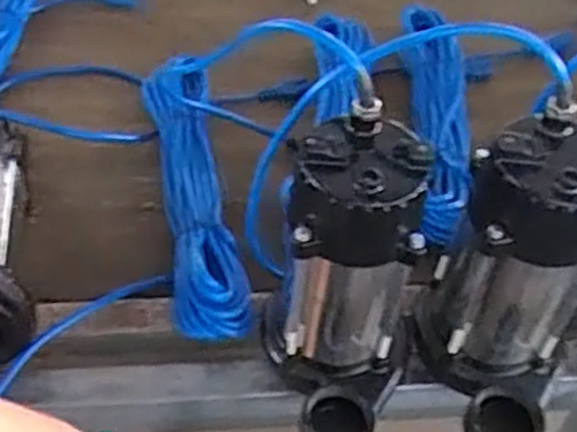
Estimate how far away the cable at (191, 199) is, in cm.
76.1
